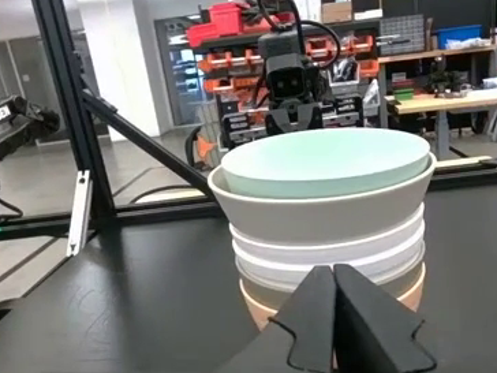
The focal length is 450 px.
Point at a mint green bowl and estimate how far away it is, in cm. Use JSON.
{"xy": [277, 176], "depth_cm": 27.9}
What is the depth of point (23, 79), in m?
4.960
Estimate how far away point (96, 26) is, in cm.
507.8
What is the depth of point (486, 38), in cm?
418.4
